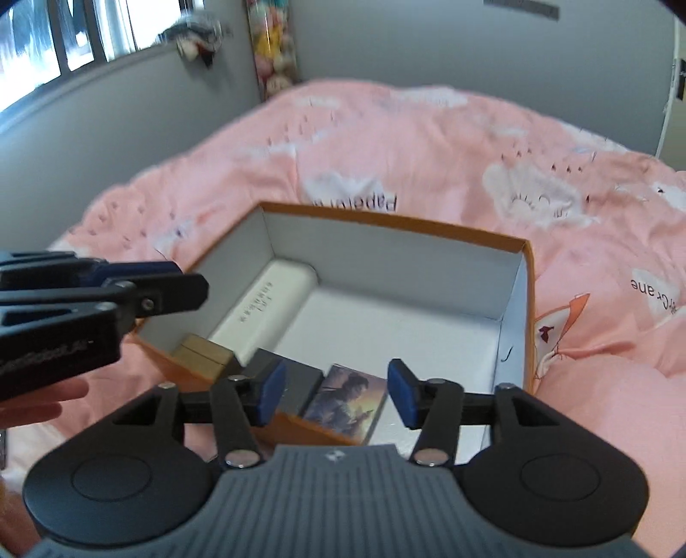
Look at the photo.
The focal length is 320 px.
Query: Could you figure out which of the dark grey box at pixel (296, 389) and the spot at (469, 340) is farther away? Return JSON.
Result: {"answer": "spot at (469, 340)"}
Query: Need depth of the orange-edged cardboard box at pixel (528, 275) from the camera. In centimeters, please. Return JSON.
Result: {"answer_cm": 23.2}
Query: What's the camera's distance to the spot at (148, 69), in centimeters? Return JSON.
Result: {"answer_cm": 108.8}
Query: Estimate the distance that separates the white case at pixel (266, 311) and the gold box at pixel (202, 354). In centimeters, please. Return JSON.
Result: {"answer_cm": 9.5}
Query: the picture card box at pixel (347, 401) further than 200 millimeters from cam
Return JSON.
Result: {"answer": true}
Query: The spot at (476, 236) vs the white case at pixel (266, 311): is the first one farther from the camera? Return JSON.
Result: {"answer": false}
